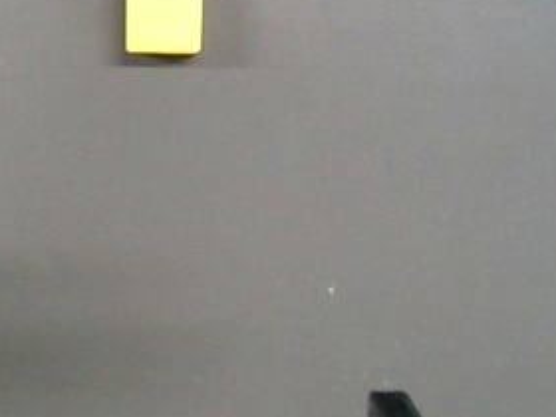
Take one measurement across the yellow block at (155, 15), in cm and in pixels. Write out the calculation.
Physical span: about 5.1 cm
Opposite edges: (126, 15), (201, 15)
Span in the image = 201 - 126 = 75 px
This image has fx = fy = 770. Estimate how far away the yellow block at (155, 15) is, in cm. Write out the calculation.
Depth = focal length * physical span / span in the image = 770 * 5.1 / 75 = 52.4 cm
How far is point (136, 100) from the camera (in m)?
0.572
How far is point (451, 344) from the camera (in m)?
0.589
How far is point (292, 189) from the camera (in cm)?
57.7
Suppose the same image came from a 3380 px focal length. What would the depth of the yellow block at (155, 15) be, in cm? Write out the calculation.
Depth = focal length * physical span / span in the image = 3380 * 5.1 / 75 = 229.8 cm
